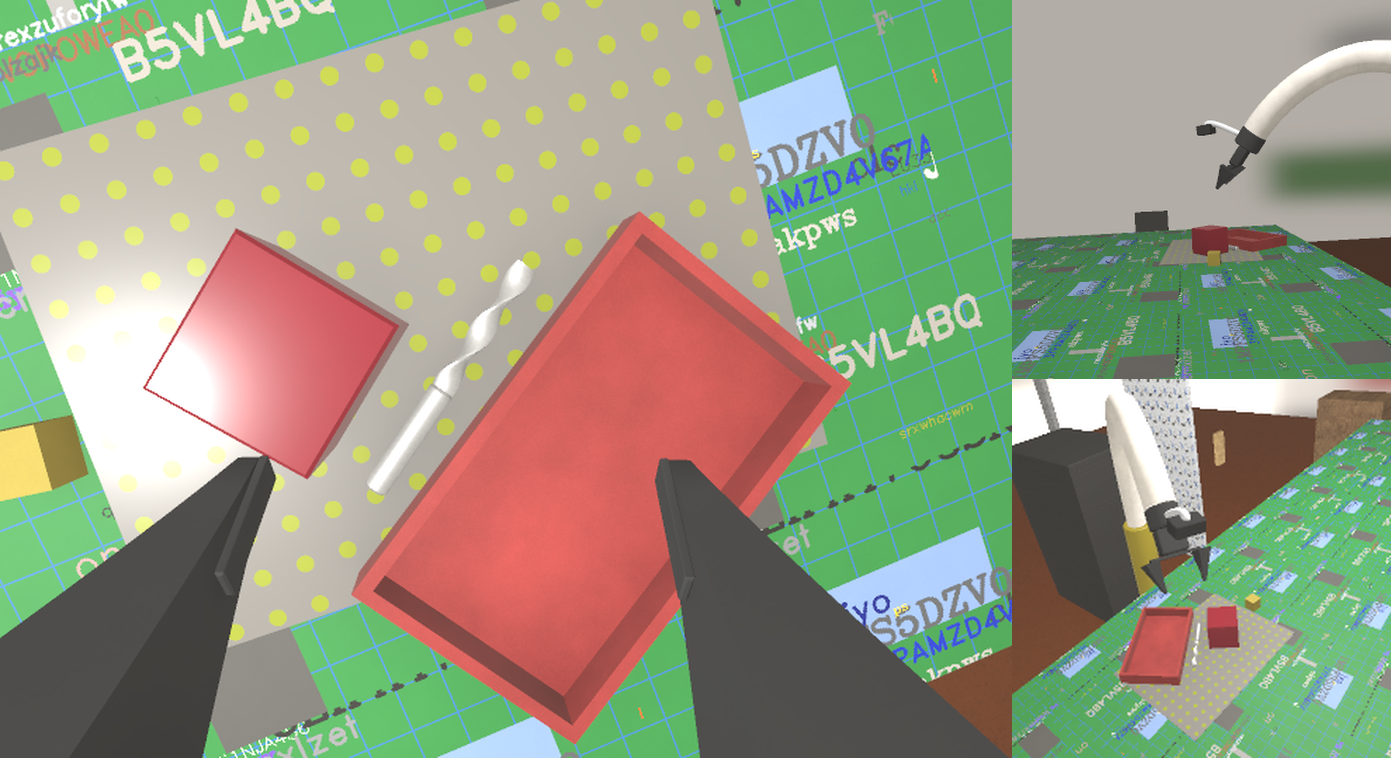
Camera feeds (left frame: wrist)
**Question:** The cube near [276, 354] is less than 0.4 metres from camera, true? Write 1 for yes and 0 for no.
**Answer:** 1

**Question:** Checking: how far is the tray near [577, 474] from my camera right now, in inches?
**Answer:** 11.1 inches from the camera.

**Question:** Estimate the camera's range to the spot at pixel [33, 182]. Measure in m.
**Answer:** About 0.254 metres.

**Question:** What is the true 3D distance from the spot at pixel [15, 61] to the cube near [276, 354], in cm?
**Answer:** 16.5 centimetres or so.

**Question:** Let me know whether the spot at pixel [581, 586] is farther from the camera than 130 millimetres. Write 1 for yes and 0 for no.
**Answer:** 1

